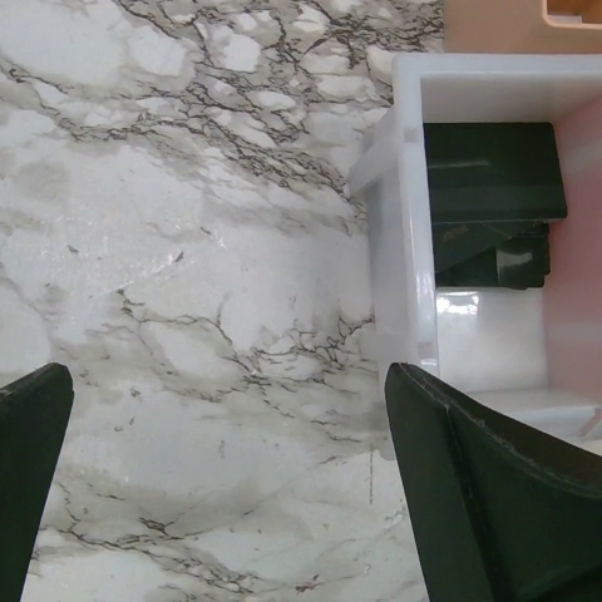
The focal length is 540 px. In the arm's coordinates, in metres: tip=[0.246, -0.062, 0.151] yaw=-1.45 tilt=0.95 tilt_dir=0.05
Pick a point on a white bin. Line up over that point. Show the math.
White bin: at (559, 351)
Going straight down, the gripper lands at: (212, 363)
Gap right in the image: about 0.188 m
Gap up in the image: about 0.006 m
Image right, in the arm's axes = (cos(yaw), sin(yaw)) = (cos(-1.45), sin(-1.45)) = (0.121, -0.993)
Image up, in the arm's axes = (-sin(yaw), cos(yaw)) = (0.993, 0.121)
Move = gap right * image right + gap up * image up = 0.188 * (0.121, -0.993) + 0.006 * (0.993, 0.121) = (0.029, -0.186) m
Goal = tip + move = (0.246, -0.062) + (0.029, -0.186) = (0.275, -0.248) m
Length of the move = sqrt(0.029^2 + (-0.186)^2) = 0.188 m
Lined up before the move (within 0.02 m)? 0.188 >= 0.02, so no
